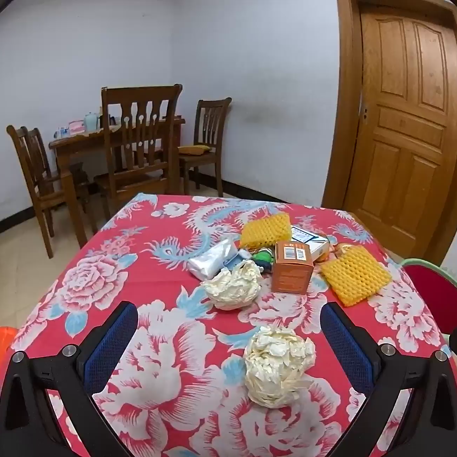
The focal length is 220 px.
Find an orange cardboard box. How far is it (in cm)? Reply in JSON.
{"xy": [293, 265], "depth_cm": 23.6}
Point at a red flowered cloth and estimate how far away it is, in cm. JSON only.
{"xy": [174, 397], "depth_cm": 14.6}
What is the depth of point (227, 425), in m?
0.127
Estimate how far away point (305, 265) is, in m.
0.233
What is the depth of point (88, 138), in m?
0.828
